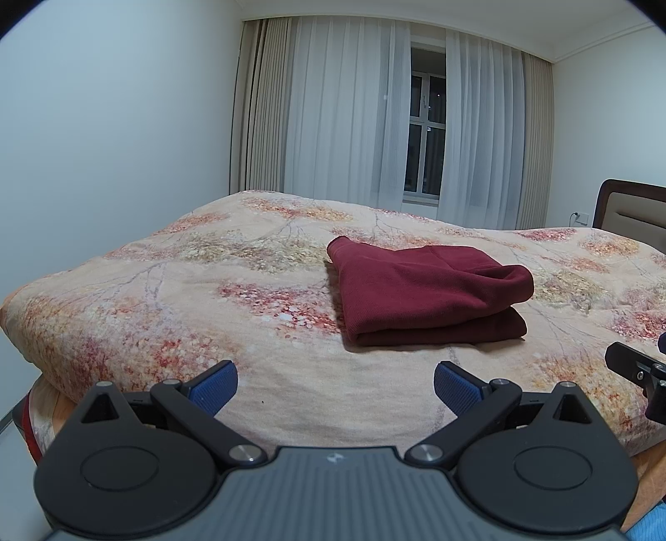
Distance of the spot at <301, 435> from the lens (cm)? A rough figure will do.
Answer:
The spot at <301, 435> has a depth from the camera of 19 cm.
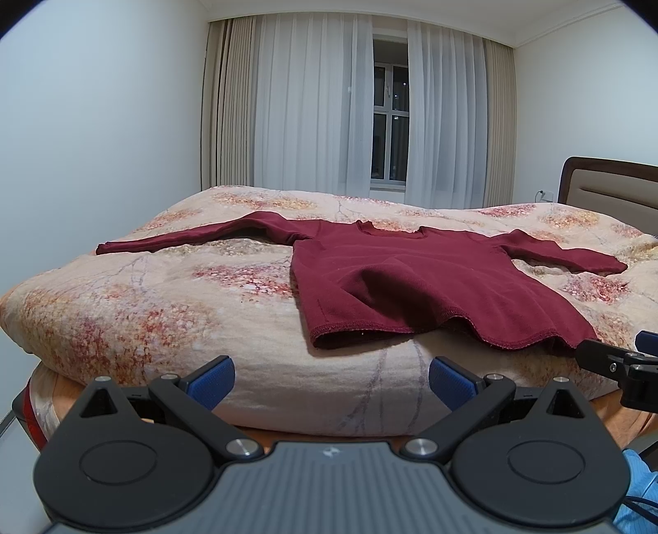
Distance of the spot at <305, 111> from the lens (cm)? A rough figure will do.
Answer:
The spot at <305, 111> has a depth from the camera of 257 cm.
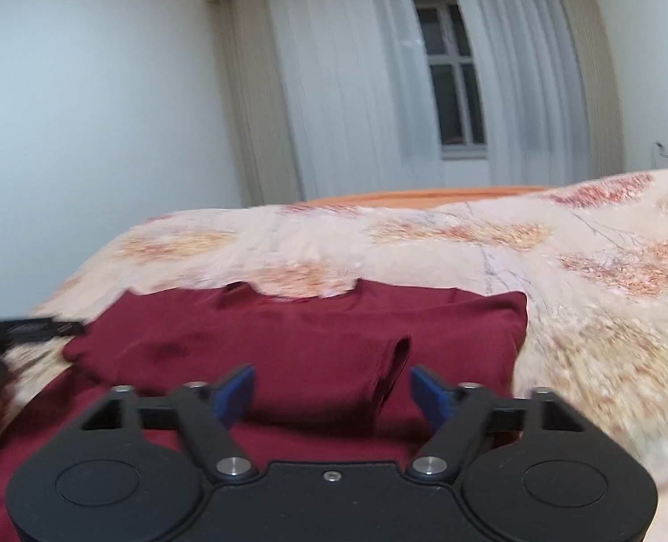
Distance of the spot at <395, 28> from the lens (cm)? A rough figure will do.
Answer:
The spot at <395, 28> has a depth from the camera of 201 cm.
